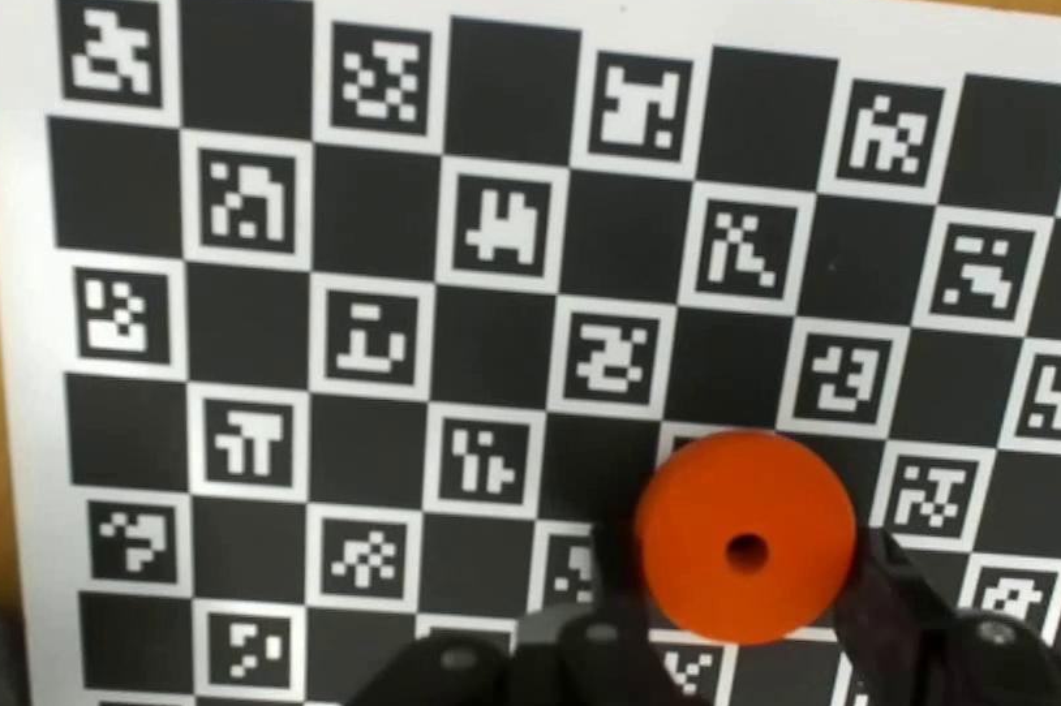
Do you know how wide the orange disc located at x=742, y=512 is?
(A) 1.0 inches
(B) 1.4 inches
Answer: (B)
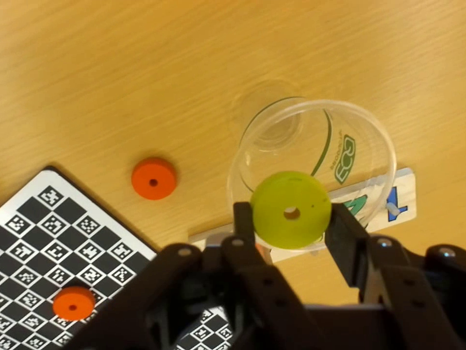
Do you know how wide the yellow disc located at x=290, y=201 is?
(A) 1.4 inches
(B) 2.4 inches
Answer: (A)
